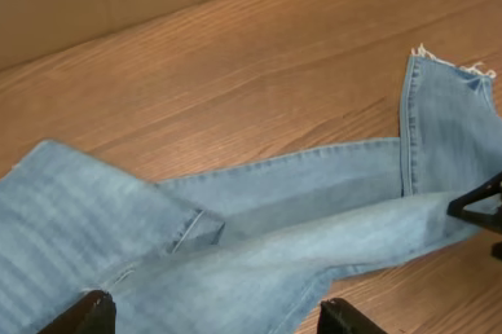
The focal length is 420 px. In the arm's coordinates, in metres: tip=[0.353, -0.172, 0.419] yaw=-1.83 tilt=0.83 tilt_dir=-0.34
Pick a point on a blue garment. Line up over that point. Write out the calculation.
Blue garment: at (216, 249)
Where the gripper would land: (188, 323)
Offset right in the image ≈ 0.032 m
Offset up in the image ≈ 0.086 m
Image right, in the arm's axes = (cos(yaw), sin(yaw)) = (cos(-1.83), sin(-1.83)) = (-0.256, -0.967)
Image up, in the arm's axes = (-sin(yaw), cos(yaw)) = (0.967, -0.256)
Move = offset right × image right + offset up × image up = 0.032 × (-0.256, -0.967) + 0.086 × (0.967, -0.256) = (0.075, -0.053) m
New position = tip + move = (0.353, -0.172) + (0.075, -0.053) = (0.428, -0.225) m
Length of the move = √(0.075² + (-0.053)²) = 0.092 m
Lined up to begin with (within 0.02 m)? 0.092 ≥ 0.02, so no
